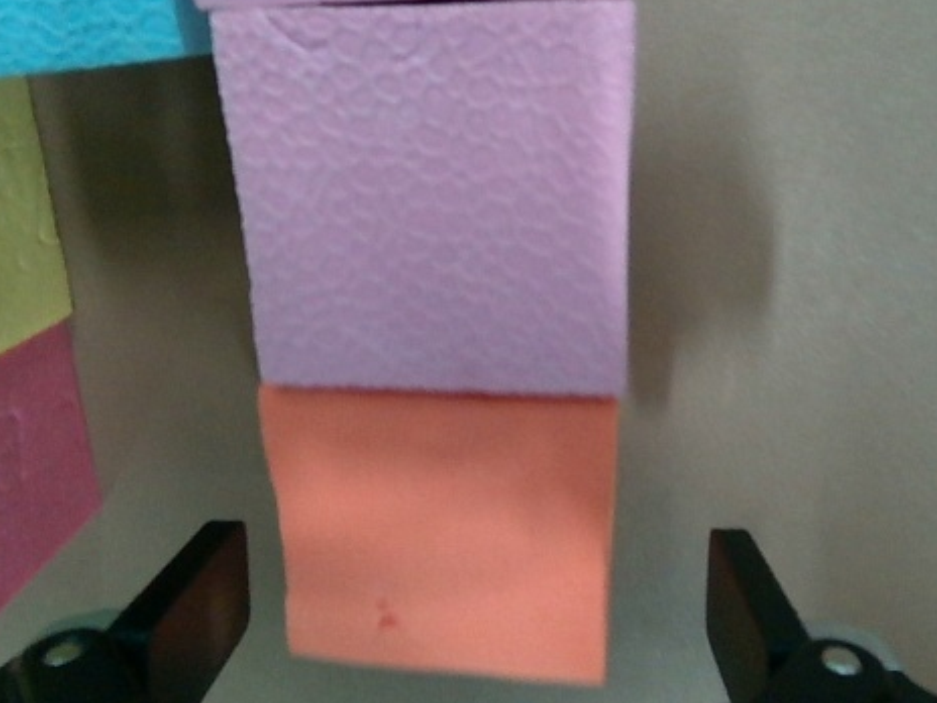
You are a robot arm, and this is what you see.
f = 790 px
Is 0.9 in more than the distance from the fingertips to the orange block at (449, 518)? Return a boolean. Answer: false
